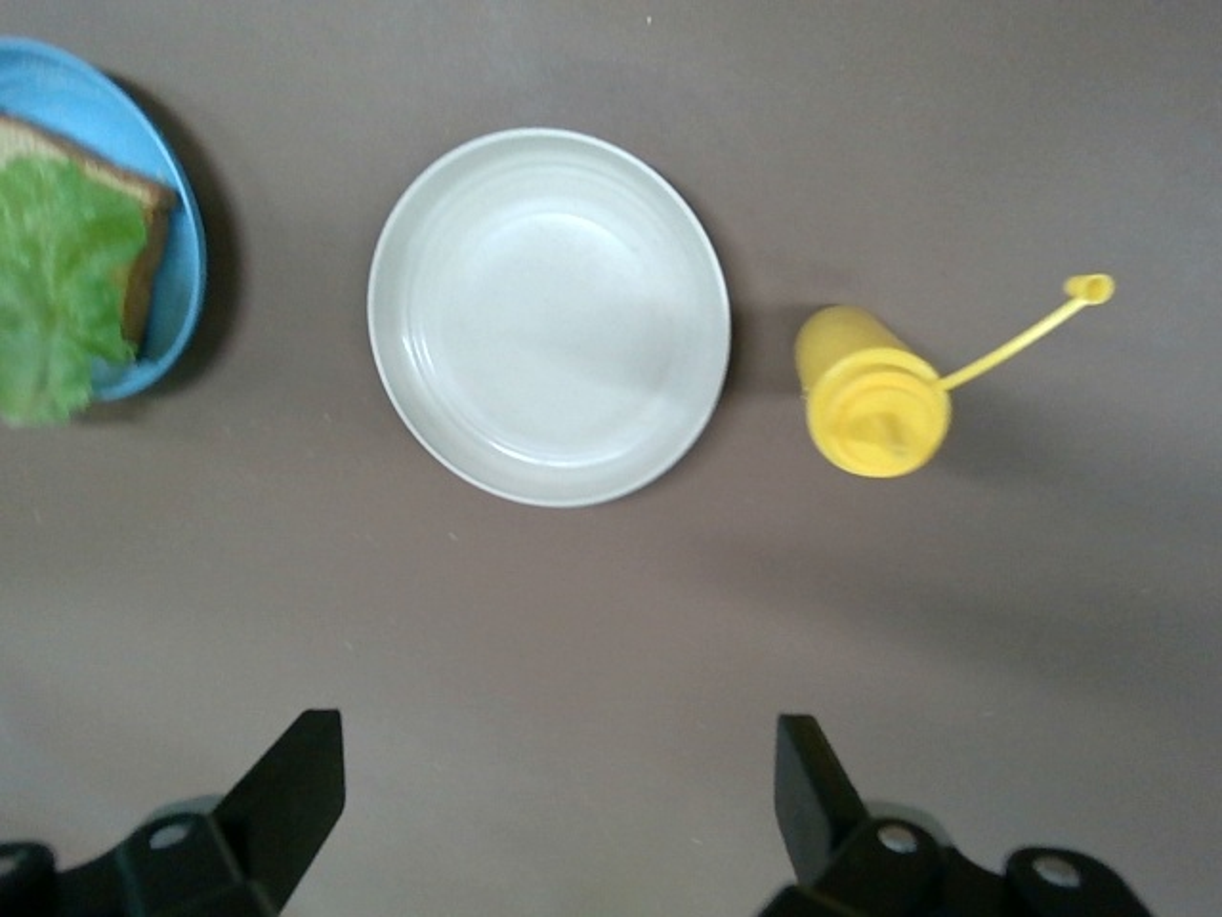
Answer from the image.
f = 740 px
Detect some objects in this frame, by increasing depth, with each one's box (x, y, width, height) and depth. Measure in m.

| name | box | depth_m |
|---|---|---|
| yellow bottle | [794, 275, 321, 203] | 0.250 |
| white plate | [369, 130, 360, 376] | 0.410 |
| green lettuce leaf | [0, 157, 147, 269] | 0.415 |
| blue plate | [0, 36, 206, 363] | 0.417 |
| bread slice | [0, 113, 178, 235] | 0.425 |

